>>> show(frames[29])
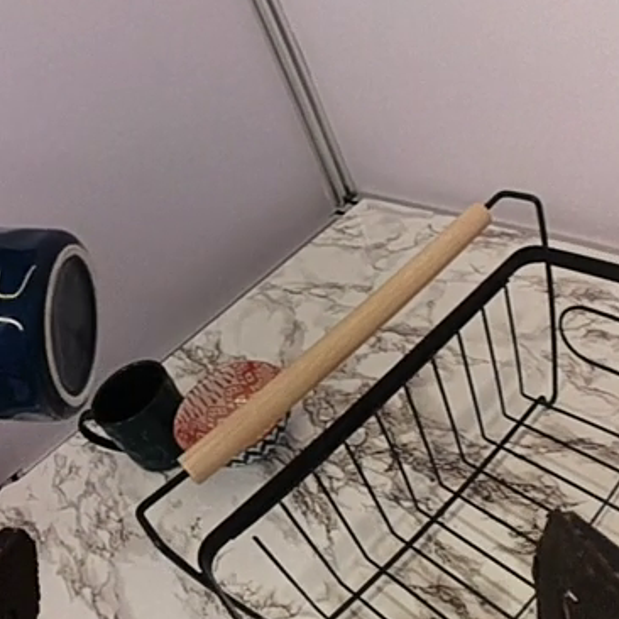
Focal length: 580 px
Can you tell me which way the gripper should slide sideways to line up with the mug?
left
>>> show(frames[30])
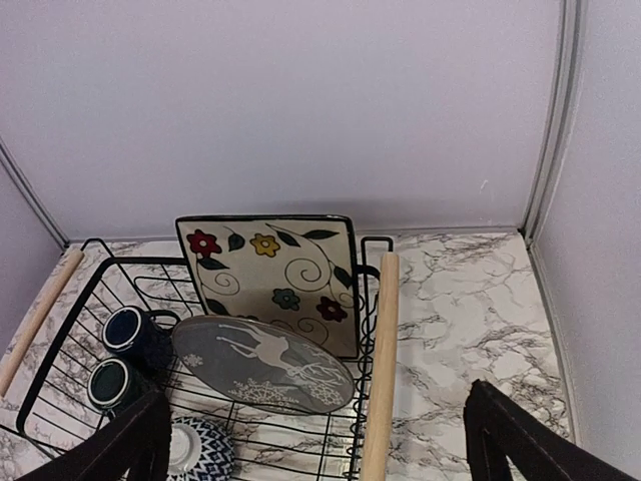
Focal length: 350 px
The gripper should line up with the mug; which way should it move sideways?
left
